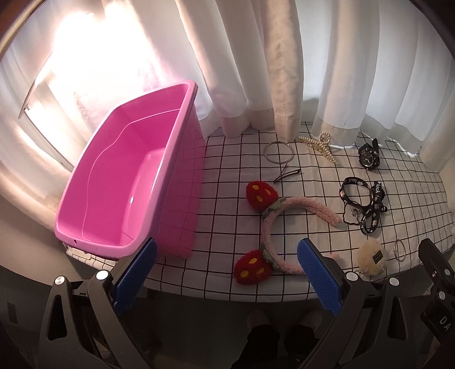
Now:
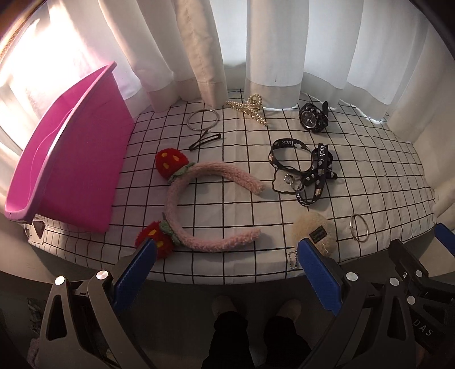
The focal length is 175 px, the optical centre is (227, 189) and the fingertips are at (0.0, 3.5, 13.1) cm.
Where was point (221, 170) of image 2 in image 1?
[308, 205]
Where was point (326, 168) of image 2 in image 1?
[380, 203]
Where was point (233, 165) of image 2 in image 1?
[315, 201]
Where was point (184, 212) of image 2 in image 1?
[275, 240]
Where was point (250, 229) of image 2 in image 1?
[332, 255]
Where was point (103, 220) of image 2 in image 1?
[189, 246]
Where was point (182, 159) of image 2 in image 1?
[273, 193]
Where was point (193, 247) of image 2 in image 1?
[290, 272]
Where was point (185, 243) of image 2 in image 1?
[283, 269]
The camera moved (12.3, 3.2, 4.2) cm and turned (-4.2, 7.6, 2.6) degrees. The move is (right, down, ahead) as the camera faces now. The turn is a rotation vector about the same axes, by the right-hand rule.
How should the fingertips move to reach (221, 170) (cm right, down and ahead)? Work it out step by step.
Same point in image 1: (308, 205)
Lens distortion: too large to triangulate
Estimated depth ~ 28.6 cm
Right of the camera = (x - centre x) * depth / focal length = (221 - 227) * 28.6 / 175 = -1.0 cm
Down from the camera = (y - centre y) * depth / focal length = (170 - 189) * 28.6 / 175 = -3.1 cm
From the fingertips = (right, down, depth) - fingertips = (-1.0, -3.1, 28.6) - (0.0, 3.5, 13.1) = (-1.0, -6.6, 15.5) cm
If I closed now, would that point be between the fingertips? no
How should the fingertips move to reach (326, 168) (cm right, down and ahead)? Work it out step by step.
Same point in image 1: (380, 203)
Lens distortion: too large to triangulate
Estimated depth ~ 27.3 cm
Right of the camera ~ 17.5 cm
Down from the camera ~ -3.7 cm
From the fingertips = (right, down, depth) - fingertips = (17.5, -3.7, 27.3) - (0.0, 3.5, 13.1) = (17.5, -7.2, 14.2) cm
If I closed now, would that point be between the fingertips? no
